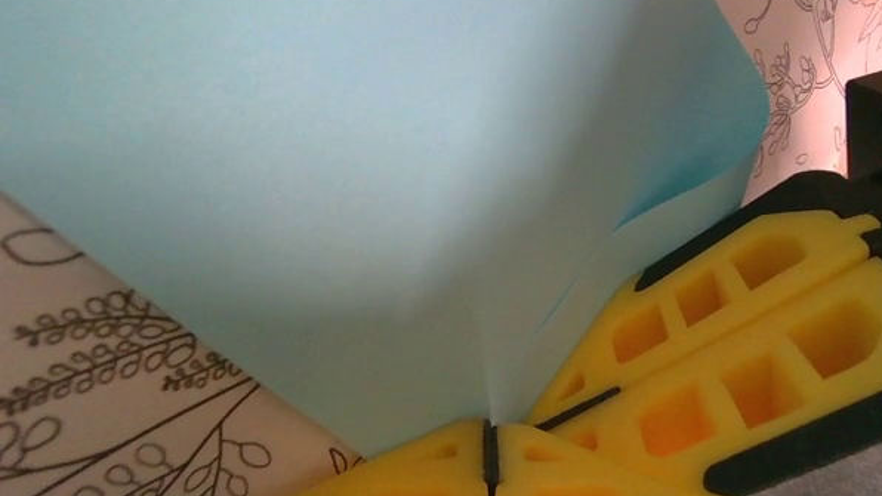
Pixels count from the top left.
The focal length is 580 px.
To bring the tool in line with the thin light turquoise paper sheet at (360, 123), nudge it left.
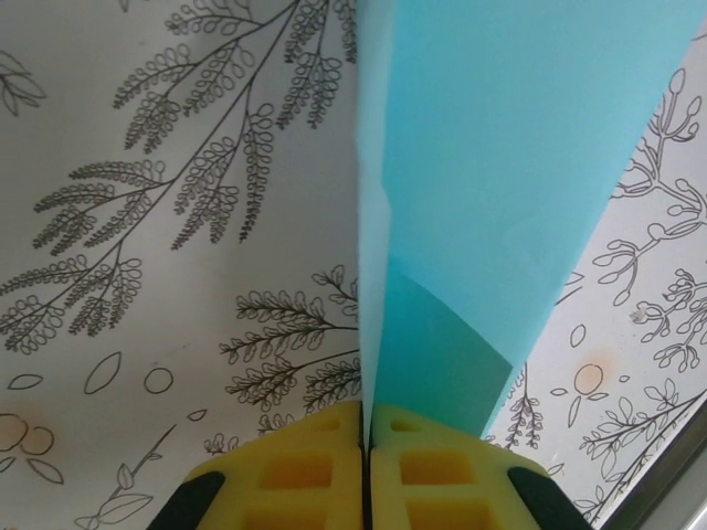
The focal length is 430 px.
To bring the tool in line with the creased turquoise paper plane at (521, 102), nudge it right.
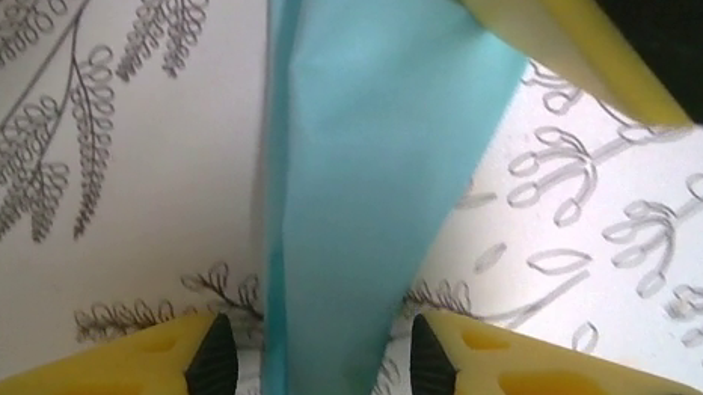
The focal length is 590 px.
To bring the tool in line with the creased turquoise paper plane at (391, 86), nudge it right.
